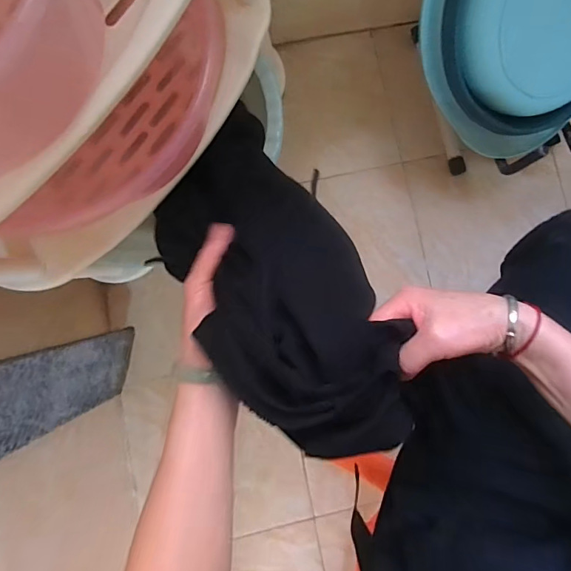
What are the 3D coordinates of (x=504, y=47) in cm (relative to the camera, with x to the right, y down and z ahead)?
(28.0, -30.5, 46.2)

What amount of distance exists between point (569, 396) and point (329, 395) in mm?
172

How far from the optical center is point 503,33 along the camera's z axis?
1.475 feet

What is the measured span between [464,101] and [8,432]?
2.184 ft

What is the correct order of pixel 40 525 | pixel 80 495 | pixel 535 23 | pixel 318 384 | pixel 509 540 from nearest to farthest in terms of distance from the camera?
pixel 318 384 < pixel 509 540 < pixel 535 23 < pixel 40 525 < pixel 80 495

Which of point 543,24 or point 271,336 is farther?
point 543,24

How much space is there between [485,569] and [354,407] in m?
0.226

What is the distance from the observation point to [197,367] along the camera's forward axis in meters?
0.415

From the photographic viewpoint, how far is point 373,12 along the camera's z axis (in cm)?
71.9

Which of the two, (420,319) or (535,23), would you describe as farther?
(535,23)

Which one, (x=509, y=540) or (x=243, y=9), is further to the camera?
(x=243, y=9)

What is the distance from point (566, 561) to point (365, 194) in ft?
1.969

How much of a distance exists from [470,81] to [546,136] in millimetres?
218

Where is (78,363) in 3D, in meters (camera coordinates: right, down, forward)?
(-0.263, 0.093, 0.630)

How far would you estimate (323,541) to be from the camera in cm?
82.7

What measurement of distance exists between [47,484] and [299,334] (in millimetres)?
514

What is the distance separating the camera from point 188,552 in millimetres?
371

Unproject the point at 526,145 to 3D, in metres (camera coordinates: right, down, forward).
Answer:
(0.396, -0.230, 0.609)

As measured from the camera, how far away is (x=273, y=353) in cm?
34.1

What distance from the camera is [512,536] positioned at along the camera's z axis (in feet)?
1.313

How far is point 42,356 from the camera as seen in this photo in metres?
0.555

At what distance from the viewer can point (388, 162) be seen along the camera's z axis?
77.2 centimetres

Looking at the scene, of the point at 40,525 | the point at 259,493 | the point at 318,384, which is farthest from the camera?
the point at 259,493
